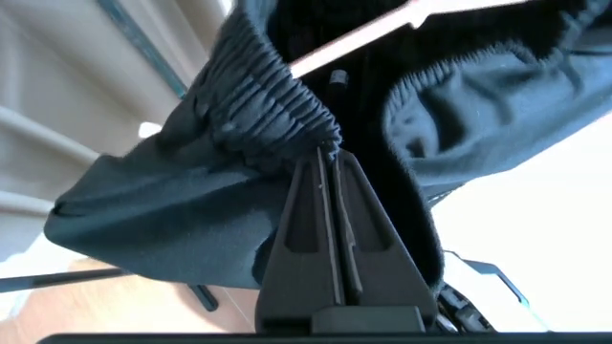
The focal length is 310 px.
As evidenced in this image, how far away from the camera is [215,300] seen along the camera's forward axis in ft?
3.728

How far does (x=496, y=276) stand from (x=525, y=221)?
0.308 meters

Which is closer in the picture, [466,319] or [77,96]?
[77,96]

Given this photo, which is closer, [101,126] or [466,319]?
[101,126]

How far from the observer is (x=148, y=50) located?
0.637 metres

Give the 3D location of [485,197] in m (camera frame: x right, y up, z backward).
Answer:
(0.655, -0.088, -1.116)

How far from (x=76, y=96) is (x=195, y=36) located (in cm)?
30.6

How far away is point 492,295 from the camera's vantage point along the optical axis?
2.880 ft

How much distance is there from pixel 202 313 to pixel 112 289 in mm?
357

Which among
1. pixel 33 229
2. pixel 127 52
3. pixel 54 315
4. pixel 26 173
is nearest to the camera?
pixel 127 52

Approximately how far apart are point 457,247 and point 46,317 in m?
1.506

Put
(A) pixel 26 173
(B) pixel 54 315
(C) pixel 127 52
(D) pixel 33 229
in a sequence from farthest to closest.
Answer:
(B) pixel 54 315 > (D) pixel 33 229 > (A) pixel 26 173 > (C) pixel 127 52

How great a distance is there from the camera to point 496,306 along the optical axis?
0.869 metres

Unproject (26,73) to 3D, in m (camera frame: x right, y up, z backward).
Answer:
(-0.493, 0.179, -0.557)

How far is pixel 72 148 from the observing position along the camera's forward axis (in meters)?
0.750

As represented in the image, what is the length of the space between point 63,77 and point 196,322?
0.891 m

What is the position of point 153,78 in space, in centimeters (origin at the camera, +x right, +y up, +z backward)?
(-34.1, 21.5, -71.2)

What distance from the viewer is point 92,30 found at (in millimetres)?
553

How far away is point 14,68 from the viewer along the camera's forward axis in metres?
0.538

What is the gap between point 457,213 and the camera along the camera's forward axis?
3.674 feet

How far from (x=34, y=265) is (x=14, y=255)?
4.93 inches

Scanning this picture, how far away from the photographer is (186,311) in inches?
44.65
